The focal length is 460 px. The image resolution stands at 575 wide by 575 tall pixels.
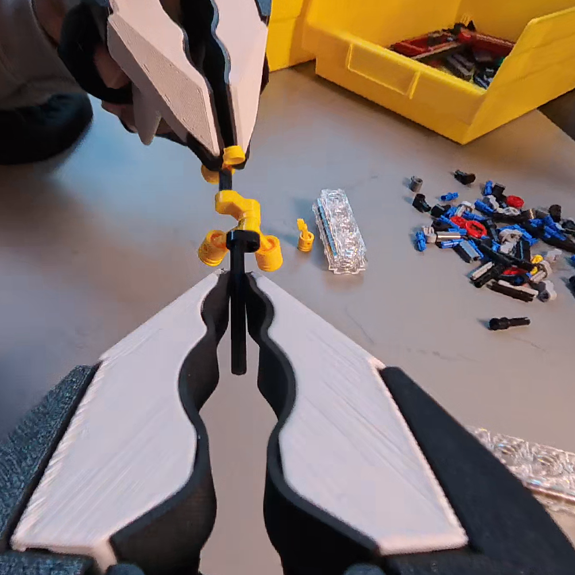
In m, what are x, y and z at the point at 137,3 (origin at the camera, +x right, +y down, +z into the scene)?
(-0.056, -0.103, 0.174)

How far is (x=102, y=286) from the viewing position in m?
0.266

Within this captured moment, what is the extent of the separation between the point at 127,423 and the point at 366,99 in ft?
1.590

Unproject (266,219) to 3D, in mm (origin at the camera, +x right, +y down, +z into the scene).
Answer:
(-18, -47, 334)

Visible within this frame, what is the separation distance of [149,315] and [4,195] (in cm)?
15.8

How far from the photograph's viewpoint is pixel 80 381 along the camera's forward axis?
0.088 metres

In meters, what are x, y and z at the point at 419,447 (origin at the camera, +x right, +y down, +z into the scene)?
(0.022, 0.027, 0.079)

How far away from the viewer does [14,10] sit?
26.1cm

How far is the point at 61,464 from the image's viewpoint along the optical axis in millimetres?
69

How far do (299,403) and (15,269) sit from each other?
0.812ft

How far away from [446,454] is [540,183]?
0.398 m

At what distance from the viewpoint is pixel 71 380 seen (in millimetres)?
88

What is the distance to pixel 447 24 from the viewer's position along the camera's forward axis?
662mm

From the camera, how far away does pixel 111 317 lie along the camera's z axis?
24.9 centimetres

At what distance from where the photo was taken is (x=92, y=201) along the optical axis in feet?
1.058

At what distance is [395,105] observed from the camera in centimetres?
46.7
